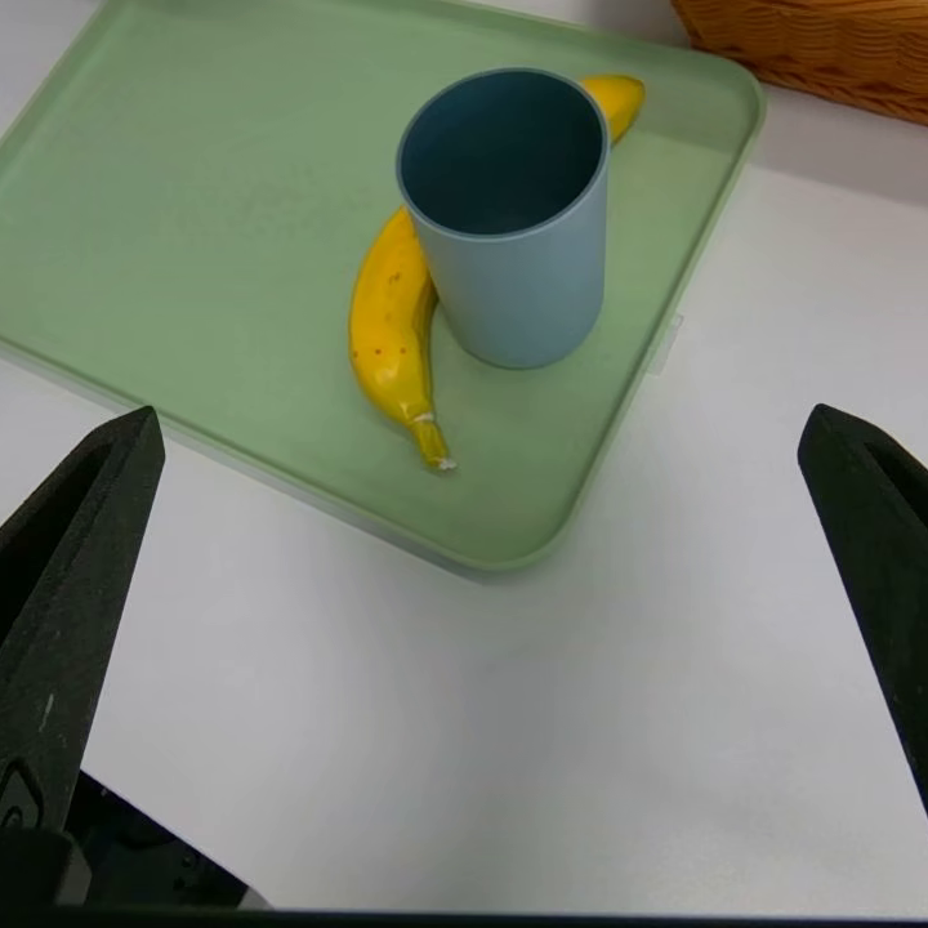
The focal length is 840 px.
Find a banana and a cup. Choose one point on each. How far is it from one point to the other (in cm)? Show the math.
Banana: at (391, 313), depth ≈ 34.8 cm
Cup: at (505, 143), depth ≈ 31.4 cm
Gap in the image plane ≈ 7.3 cm
Depth gap = 34.8 - 31.4 = 3.4 cm
Straight-line distance = √(gap in the image plane² + depth gap²) = √(7.3² + 3.4²) = 8.1 cm
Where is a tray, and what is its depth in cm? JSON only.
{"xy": [150, 240], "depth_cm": 43.3}
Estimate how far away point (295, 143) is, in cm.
43.5
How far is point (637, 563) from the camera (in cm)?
32.5
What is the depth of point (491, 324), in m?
0.32
